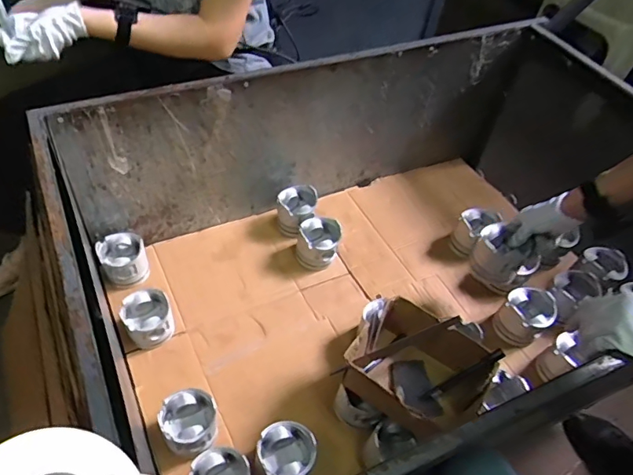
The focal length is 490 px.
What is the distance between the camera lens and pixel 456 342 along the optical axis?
82.5 cm

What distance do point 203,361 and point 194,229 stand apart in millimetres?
334

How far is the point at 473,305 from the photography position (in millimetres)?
1053

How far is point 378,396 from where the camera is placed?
746mm

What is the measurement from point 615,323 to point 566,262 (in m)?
0.589

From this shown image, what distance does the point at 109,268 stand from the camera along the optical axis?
3.148 ft

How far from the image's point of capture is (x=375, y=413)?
801mm

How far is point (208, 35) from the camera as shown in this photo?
32.89 inches

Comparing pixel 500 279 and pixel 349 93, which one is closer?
pixel 500 279

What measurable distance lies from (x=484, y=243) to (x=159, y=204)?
0.649m

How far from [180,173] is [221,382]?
1.387 feet

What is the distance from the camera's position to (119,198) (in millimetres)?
955

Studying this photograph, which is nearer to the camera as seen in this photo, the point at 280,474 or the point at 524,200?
the point at 280,474

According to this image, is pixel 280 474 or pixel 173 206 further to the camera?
pixel 173 206

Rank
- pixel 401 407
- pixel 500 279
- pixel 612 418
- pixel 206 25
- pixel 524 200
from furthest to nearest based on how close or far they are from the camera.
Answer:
pixel 524 200 > pixel 612 418 > pixel 500 279 > pixel 206 25 > pixel 401 407

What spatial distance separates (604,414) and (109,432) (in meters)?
1.179

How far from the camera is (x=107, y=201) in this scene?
946mm

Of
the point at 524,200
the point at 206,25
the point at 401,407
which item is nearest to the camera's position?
the point at 401,407

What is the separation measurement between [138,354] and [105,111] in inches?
17.70

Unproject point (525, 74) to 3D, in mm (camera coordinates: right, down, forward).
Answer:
(480, -375, 1198)

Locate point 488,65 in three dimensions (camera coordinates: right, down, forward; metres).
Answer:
(0.388, -0.388, 1.171)

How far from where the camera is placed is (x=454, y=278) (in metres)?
1.097

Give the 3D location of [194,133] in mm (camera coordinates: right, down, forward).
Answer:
(-236, -199, 938)
